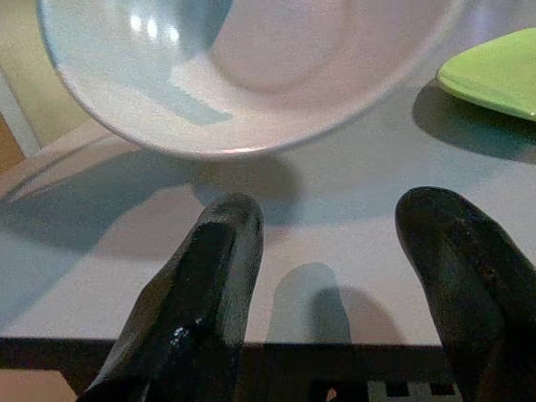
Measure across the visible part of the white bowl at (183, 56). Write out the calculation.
Actual size ≈ 13.6 cm
Edge pixels: (51, 56), (422, 56)
Size in the image = 422 - 51 = 371 px
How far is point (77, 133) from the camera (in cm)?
29.2
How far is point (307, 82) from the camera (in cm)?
17.0
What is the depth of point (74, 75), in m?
0.147
